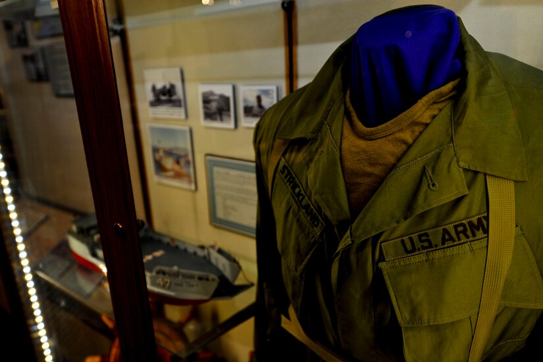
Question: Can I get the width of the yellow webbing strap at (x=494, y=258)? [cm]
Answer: approximately 3.1 cm

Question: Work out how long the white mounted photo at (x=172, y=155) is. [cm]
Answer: approximately 17.6 cm

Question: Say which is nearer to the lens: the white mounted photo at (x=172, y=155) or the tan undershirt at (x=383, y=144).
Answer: the tan undershirt

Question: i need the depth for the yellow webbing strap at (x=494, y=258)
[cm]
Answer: approximately 62.1 cm

